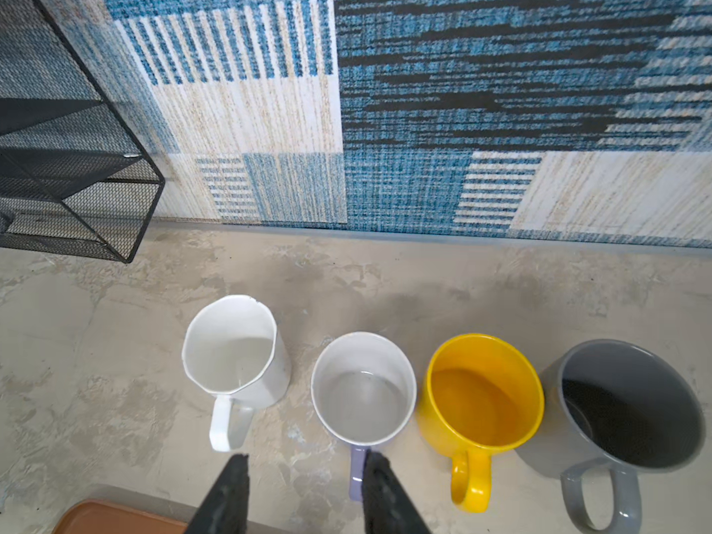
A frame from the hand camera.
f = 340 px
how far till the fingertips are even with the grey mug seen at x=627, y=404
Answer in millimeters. About 130 mm, forward only.
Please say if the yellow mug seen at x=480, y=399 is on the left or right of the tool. Right.
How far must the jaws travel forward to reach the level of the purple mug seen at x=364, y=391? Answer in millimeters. About 206 mm along the axis.
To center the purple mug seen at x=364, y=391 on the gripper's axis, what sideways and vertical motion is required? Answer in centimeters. The in-plane displacement from the gripper axis to the purple mug seen at x=364, y=391 amounts to 6.5 cm right and 16.5 cm down.
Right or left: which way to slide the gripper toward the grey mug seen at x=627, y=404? Right, no doubt.
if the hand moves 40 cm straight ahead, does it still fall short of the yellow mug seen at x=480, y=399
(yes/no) No.
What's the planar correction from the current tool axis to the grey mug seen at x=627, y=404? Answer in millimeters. The alignment correction needed for the grey mug seen at x=627, y=404 in the gripper frame is 252 mm right and 108 mm down.
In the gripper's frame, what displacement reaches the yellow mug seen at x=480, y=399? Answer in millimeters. Measured from the fingertips in the gripper frame, the yellow mug seen at x=480, y=399 lies 173 mm right, 154 mm down and 183 mm forward.
